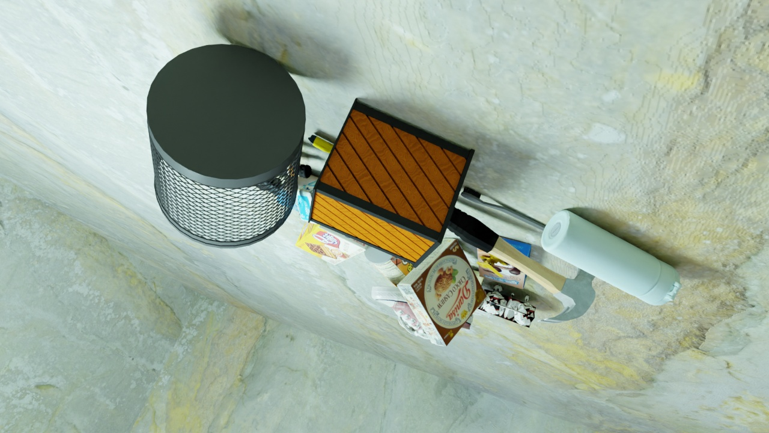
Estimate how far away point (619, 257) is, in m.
0.764
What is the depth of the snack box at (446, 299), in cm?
103.3
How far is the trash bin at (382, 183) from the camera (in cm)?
76.6
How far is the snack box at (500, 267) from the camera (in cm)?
100.4
